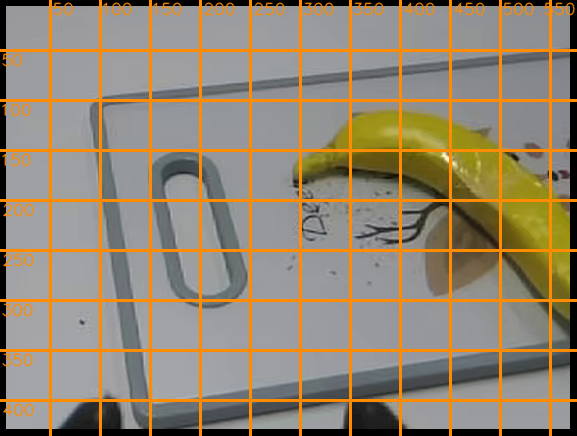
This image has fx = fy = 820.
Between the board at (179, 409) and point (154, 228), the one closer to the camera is the board at (179, 409).
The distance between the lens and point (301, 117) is 0.499m.
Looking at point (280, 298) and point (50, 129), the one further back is point (50, 129).
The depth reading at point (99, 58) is 0.530m.
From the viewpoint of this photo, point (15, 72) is 0.515m away.
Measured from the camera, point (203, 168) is 0.464m away.
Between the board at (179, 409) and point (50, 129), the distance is 0.206m.
